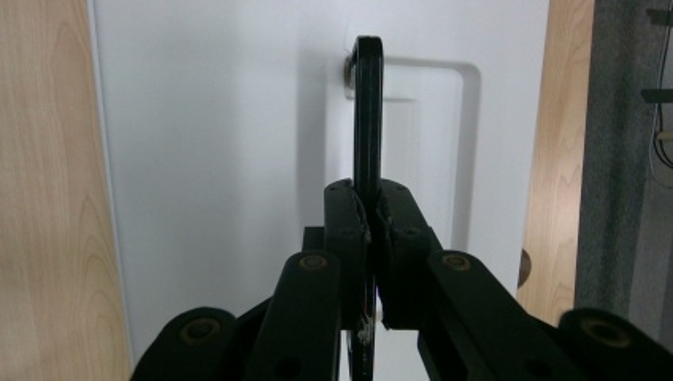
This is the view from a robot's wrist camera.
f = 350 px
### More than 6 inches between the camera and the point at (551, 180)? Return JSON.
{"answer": true}

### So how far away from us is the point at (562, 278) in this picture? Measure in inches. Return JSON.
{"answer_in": 14.9}

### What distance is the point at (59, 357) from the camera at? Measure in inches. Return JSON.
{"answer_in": 10.8}

